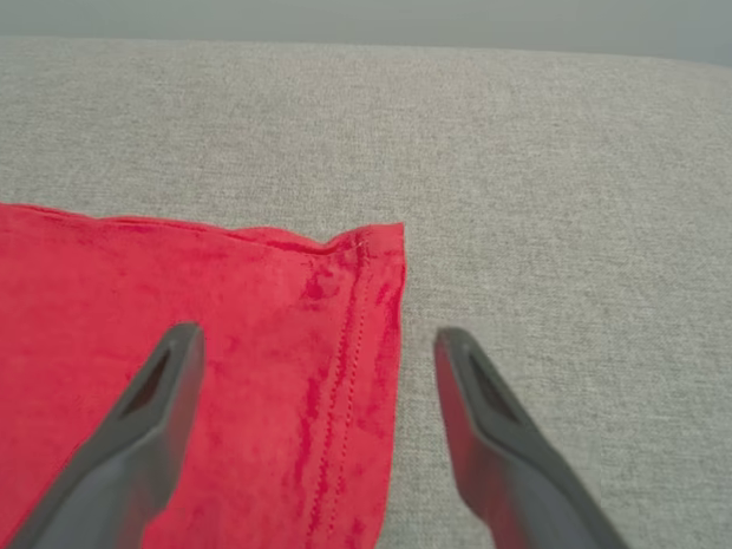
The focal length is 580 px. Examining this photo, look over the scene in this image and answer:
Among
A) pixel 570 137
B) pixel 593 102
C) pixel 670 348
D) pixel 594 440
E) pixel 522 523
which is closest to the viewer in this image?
pixel 522 523

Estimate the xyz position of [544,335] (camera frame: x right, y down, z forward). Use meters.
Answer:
(0.057, 0.020, 0.194)

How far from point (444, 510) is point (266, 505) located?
0.152 ft

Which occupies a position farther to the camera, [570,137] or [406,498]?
[570,137]

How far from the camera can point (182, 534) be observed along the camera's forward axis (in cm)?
13.7

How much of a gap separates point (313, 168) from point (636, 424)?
150 millimetres

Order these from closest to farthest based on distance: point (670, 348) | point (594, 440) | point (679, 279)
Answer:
point (594, 440)
point (670, 348)
point (679, 279)

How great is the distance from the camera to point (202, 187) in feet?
0.753

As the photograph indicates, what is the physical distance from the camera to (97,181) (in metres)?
0.226

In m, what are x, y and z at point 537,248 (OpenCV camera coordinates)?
(0.062, -0.009, 0.223)

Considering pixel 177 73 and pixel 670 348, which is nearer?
pixel 670 348

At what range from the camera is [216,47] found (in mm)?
336

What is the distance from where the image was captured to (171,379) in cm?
8.7

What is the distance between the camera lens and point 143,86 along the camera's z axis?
28.9 centimetres

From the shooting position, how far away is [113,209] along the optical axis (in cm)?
21.5

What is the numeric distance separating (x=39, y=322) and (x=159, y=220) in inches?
2.22

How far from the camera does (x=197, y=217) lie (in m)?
0.216

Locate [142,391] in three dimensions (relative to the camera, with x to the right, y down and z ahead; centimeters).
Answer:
(-3.4, 1.8, 8.5)

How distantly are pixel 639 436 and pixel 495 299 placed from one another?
0.059m

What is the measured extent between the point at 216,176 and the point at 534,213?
0.420ft

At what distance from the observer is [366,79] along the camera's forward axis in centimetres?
31.4

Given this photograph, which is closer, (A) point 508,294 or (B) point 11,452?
(B) point 11,452

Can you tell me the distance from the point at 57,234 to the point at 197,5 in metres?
0.409
